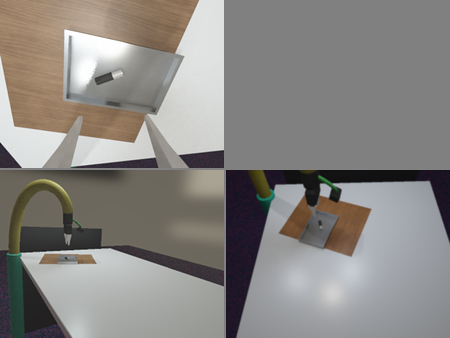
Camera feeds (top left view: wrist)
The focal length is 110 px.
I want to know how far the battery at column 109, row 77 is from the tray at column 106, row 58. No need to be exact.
3 centimeters.
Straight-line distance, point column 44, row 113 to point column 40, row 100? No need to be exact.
3 centimeters.
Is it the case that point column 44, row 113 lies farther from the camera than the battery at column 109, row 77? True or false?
True.
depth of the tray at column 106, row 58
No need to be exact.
19 centimeters.
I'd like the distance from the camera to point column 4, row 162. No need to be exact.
165 centimeters.
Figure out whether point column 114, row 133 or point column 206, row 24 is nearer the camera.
Point column 206, row 24.
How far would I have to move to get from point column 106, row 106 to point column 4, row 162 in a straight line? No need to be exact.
239 centimeters.
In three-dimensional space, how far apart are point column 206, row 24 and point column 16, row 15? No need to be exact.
29 centimeters.
